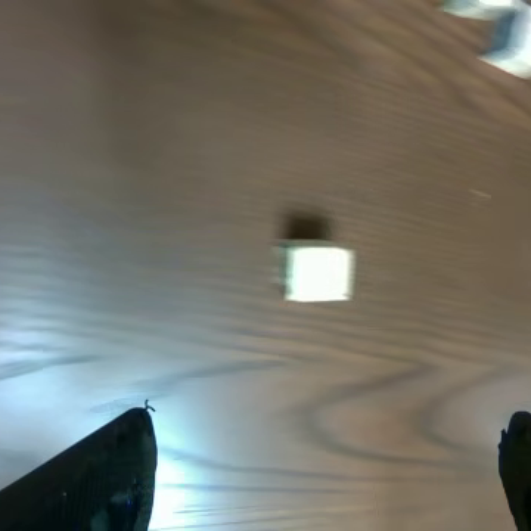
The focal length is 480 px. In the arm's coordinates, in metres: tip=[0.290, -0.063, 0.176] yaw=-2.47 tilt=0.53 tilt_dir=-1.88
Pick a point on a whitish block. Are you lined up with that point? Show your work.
Whitish block: pixel (317, 264)
Going straight down, the gripper lands at: (177, 274)
Gap right in the image ≈ 0.068 m
Gap up in the image ≈ 0.006 m
Image right, in the arm's axes = (cos(yaw), sin(yaw)) = (cos(-2.47), sin(-2.47)) = (-0.783, -0.622)
Image up, in the arm's axes = (-sin(yaw), cos(yaw)) = (0.622, -0.783)
Move = gap right × image right + gap up × image up = 0.068 × (-0.783, -0.622) + 0.006 × (0.622, -0.783) = (-0.050, -0.047) m
Goal = tip + move = (0.290, -0.063) + (-0.050, -0.047) = (0.240, -0.110) m
Length of the move = √((-0.050)² + (-0.047)²) = 0.069 m
Lined up (within 0.02 m)? 0.069 ≥ 0.02, so no
